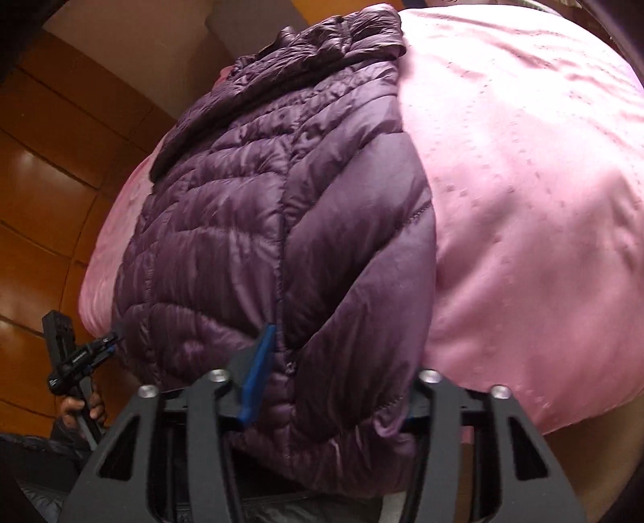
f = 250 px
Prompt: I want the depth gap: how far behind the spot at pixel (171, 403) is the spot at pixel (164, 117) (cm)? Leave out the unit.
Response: 114.4

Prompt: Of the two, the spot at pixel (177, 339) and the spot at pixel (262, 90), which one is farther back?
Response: spot at pixel (262, 90)

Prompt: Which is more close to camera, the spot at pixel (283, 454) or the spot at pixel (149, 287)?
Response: spot at pixel (283, 454)

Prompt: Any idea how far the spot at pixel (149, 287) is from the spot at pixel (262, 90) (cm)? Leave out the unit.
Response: 25.2

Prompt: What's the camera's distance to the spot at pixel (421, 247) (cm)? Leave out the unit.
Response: 9.5

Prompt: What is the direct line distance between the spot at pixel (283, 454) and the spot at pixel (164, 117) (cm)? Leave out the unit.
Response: 192.0

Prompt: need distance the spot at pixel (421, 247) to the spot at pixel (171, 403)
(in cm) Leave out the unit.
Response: 11.3

